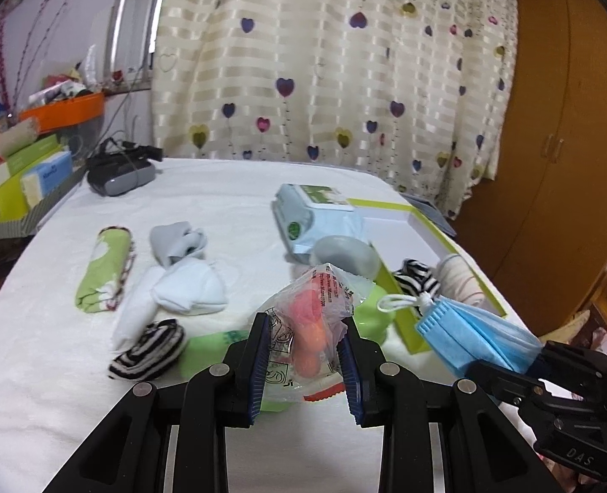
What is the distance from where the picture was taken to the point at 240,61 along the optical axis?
1.904 ft

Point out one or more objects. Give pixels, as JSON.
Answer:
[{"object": "white-cloth worktop", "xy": [49, 388]}]

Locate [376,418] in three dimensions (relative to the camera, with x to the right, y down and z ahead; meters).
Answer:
(0.022, 0.051, 0.063)

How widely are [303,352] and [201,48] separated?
2.496ft

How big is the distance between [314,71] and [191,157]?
0.434 meters

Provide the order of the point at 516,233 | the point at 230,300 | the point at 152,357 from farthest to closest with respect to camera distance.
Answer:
the point at 516,233 > the point at 230,300 > the point at 152,357

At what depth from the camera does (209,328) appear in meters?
0.222

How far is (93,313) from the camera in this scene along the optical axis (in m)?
0.196

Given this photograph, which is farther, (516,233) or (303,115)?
(516,233)

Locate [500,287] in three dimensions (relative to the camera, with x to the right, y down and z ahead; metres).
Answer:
(0.848, 0.172, 0.871)

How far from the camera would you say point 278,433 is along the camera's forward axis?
0.154 m

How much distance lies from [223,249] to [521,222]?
3.530 feet

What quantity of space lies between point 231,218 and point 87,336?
26.4 centimetres

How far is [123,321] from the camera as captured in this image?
0.562ft

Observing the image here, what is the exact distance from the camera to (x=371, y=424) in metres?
0.064

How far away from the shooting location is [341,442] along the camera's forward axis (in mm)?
154

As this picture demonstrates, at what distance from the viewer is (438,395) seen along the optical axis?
0.064m

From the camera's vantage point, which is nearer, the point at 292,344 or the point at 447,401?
the point at 447,401
